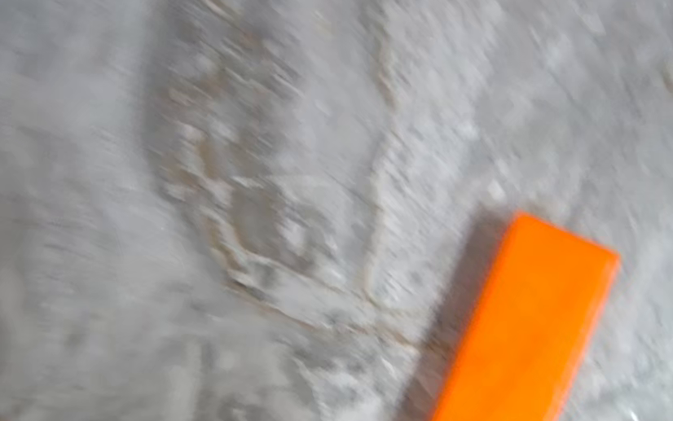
**Question:** Work out how far the surface at (414, 346) is from the camera's viewpoint.
(A) 23.1cm
(B) 34.3cm
(C) 15.6cm
**Answer:** (C)

**Question:** Find the depth of the surface at (560, 253).
(A) 14.4cm
(B) 20.5cm
(C) 10.2cm
**Answer:** (A)

**Question:** Based on this photo, what's the distance between the surface at (13, 226) and the surface at (560, 253)?
(A) 10.2cm
(B) 39.9cm
(C) 25.3cm
(D) 16.1cm
**Answer:** (D)

**Question:** For this image, determine the depth of the surface at (153, 195).
(A) 78.9cm
(B) 16.8cm
(C) 171.2cm
(D) 36.4cm
**Answer:** (B)

**Question:** Tell me the distance from the viewpoint to the surface at (13, 226).
(A) 1.7cm
(B) 16.9cm
(C) 7.9cm
(D) 3.7cm
**Answer:** (B)

**Question:** does the surface at (515, 137) exceed 40cm in distance from the camera
(A) No
(B) Yes
**Answer:** (A)

**Question:** Not the pixel distance, the real one: how far is the surface at (153, 195) from the surface at (515, 137)?
(A) 2.5cm
(B) 22.9cm
(C) 5.2cm
(D) 10.9cm
**Answer:** (D)

**Question:** Not the pixel distance, the real one: how far is the surface at (370, 244) from the surface at (414, 346)?
(A) 3.1cm
(B) 1.9cm
**Answer:** (A)

